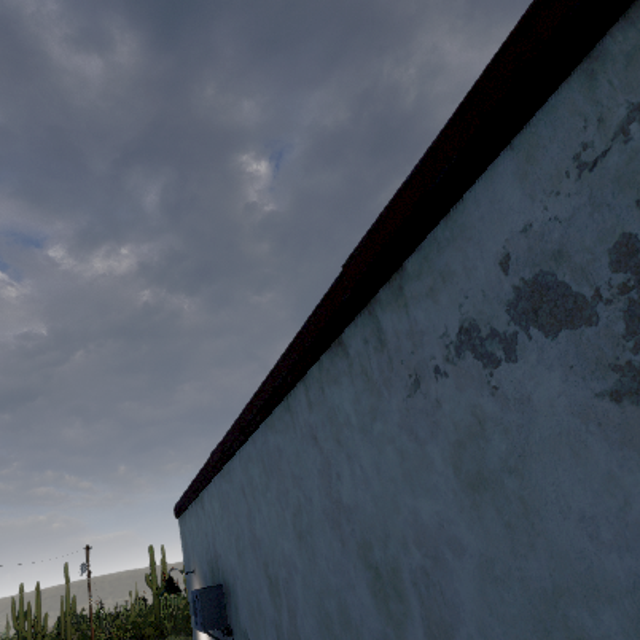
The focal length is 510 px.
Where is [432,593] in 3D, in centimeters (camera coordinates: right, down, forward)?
(57, 142, 274)

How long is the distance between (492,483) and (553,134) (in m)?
1.40

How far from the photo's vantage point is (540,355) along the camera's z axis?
2.03m

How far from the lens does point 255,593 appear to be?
231 inches

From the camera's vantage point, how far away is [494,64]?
6.64ft

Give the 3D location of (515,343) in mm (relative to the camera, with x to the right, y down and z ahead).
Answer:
(753, 94, 2134)

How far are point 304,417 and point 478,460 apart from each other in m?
1.98

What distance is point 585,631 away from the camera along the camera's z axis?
1933mm

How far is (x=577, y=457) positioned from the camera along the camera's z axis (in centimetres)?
192

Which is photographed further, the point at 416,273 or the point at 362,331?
the point at 362,331

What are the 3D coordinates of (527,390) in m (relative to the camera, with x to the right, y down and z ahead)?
(0.79, 0.28, 2.09)

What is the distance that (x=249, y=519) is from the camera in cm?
590

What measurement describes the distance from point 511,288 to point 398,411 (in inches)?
41.5

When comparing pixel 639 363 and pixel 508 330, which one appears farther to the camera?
pixel 508 330

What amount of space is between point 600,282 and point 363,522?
87.4 inches

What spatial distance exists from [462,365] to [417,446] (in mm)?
593

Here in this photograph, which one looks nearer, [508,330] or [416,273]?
[508,330]

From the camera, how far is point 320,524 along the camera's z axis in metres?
4.00

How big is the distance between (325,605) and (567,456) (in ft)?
9.32

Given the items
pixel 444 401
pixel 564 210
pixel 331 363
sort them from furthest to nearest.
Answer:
pixel 331 363, pixel 444 401, pixel 564 210

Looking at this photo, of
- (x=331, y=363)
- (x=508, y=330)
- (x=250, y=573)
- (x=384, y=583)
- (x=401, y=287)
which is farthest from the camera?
(x=250, y=573)

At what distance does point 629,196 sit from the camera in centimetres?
170

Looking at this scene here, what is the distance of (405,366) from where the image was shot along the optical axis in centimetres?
283
